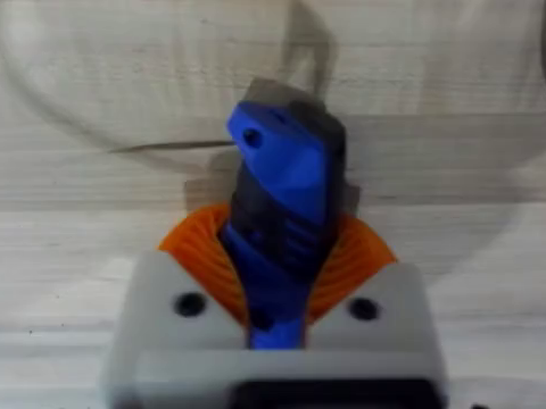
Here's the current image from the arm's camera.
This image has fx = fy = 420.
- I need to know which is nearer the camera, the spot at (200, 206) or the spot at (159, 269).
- the spot at (159, 269)
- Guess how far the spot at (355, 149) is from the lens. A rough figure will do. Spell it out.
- eighteen centimetres
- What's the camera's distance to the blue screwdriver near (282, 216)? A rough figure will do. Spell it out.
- sixteen centimetres
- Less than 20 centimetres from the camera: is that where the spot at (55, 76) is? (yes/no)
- yes
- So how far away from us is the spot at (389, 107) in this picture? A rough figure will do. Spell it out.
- seventeen centimetres
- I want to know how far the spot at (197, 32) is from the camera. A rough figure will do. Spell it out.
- fifteen centimetres
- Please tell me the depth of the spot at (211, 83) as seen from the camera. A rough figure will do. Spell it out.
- sixteen centimetres
